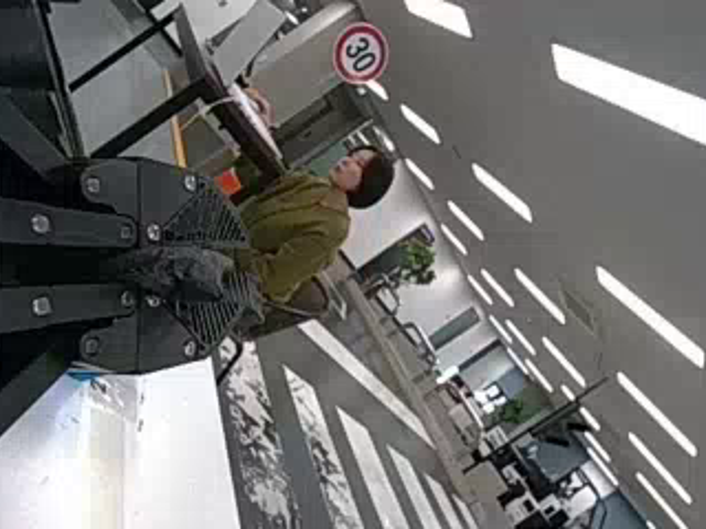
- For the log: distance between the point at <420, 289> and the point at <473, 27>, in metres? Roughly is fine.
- 4.93 m
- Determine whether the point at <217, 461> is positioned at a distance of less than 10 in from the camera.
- No
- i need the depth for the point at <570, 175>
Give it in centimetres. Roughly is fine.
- 418 cm
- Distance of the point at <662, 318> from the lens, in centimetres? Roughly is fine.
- 405 cm
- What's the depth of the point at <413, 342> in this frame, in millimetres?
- 8142 mm
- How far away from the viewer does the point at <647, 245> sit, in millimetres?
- 3626 mm
